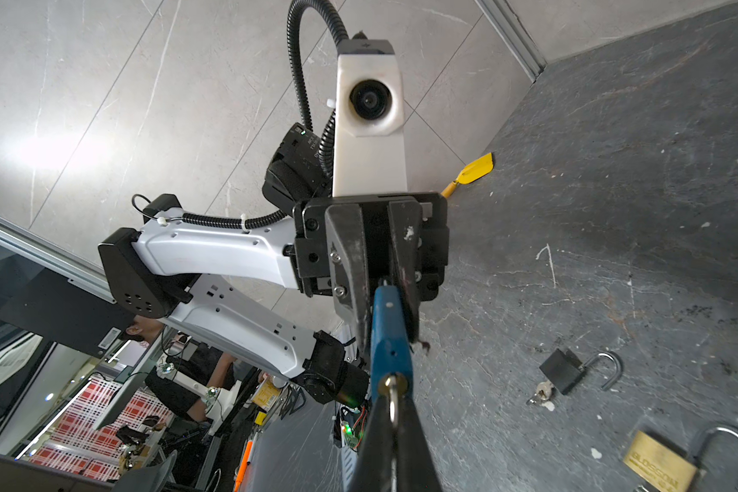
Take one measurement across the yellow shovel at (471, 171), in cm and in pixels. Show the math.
Physical size ~ 12.3 cm
Edges: (445, 188), (493, 159)
Size in pixels = sqrt((493 - 445)**2 + (188 - 159)**2) = 56 px
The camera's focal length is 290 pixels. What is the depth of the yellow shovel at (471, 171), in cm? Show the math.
Distance from the camera = focal length * physical size / size in pixels = 290 * 12.3 / 56 = 63.7 cm
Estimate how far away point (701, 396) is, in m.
0.217
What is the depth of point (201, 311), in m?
0.389
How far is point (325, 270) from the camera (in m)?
0.191
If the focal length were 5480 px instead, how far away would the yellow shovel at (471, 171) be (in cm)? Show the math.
Distance from the camera = focal length * physical size / size in pixels = 5480 * 12.3 / 56 = 1203.6 cm
